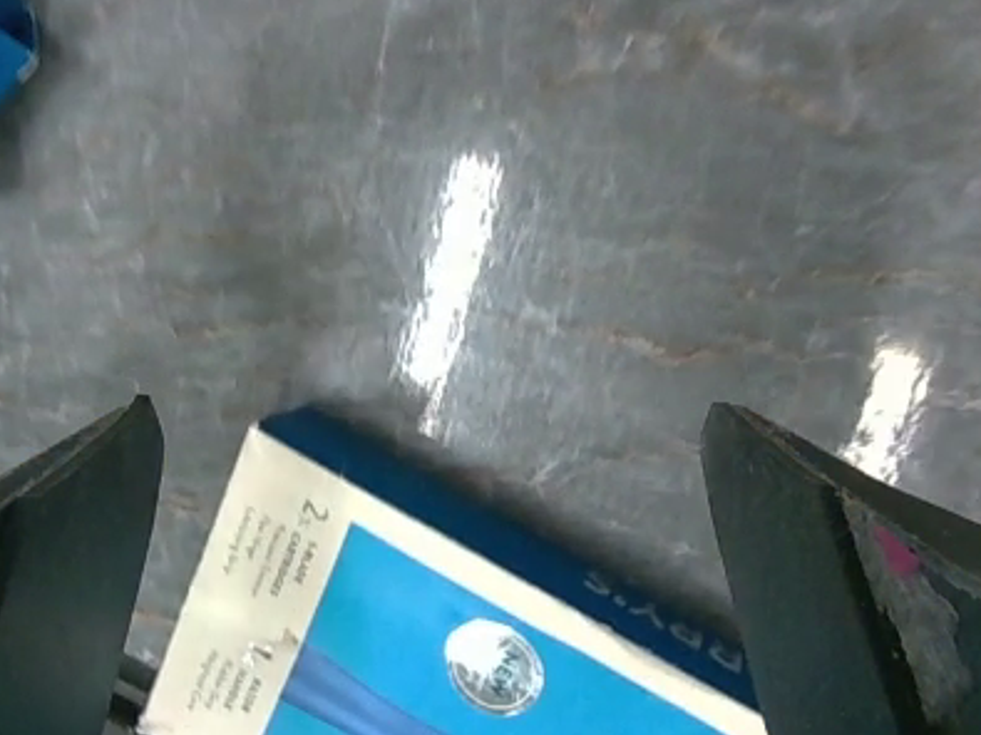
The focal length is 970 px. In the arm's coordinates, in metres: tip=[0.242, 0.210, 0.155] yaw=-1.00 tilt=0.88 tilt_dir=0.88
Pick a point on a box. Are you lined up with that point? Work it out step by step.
Box: at (433, 696)
Going straight down, the gripper lands at: (606, 342)
Offset right in the picture ~ -0.045 m
Offset up in the picture ~ -0.101 m
Picture right, in the arm's axes = (cos(yaw), sin(yaw)) = (cos(-1.00), sin(-1.00)) = (0.540, -0.841)
Picture up, in the arm's axes = (-sin(yaw), cos(yaw)) = (0.841, 0.540)
Move = offset right * picture right + offset up * picture up = -0.045 * (0.540, -0.841) + (-0.101) * (0.841, 0.540) = (-0.109, -0.017) m
Target = tip + move = (0.242, 0.210) + (-0.109, -0.017) = (0.133, 0.193) m
Length of the move = sqrt((-0.109)**2 + (-0.017)**2) = 0.110 m
Lined up (within 0.02 m)? 0.110 >= 0.02, so no
